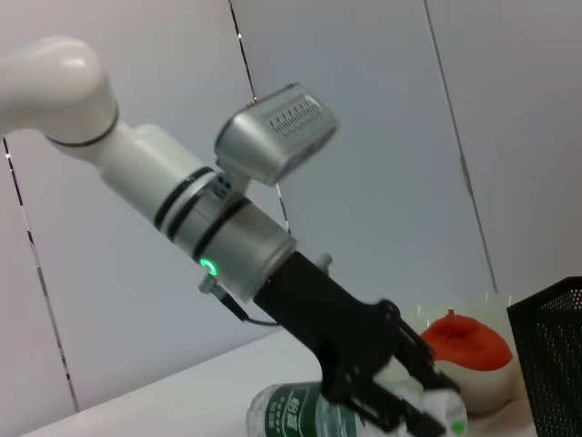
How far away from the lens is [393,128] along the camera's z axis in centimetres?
72.7

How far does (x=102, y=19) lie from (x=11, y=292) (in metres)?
0.429

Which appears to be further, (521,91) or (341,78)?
(341,78)

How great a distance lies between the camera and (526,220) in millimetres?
601

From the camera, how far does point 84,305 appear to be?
818 millimetres

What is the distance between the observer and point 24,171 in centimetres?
78.7

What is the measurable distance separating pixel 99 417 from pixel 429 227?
0.495m

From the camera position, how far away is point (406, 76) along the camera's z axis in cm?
68.7

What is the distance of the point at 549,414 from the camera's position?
1.074ft

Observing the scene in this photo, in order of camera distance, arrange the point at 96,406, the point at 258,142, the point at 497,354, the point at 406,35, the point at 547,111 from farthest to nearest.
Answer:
the point at 96,406 → the point at 406,35 → the point at 547,111 → the point at 497,354 → the point at 258,142

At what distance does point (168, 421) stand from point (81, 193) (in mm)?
372

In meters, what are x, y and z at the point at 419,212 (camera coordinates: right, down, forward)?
(0.161, -0.010, 0.724)

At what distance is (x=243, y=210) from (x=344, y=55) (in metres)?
0.474

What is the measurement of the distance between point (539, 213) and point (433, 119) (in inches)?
6.64

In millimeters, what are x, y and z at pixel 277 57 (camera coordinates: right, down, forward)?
(-31, -262, 895)

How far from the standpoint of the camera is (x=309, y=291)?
356 mm

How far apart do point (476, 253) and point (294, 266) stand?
0.374m

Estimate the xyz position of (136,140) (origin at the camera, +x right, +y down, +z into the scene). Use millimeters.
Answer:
(-108, -53, 373)

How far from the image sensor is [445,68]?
639mm

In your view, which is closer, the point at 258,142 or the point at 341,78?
the point at 258,142

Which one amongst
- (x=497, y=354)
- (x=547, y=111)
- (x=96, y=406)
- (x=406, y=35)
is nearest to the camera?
(x=497, y=354)

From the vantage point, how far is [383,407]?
336 millimetres

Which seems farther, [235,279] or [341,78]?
[341,78]
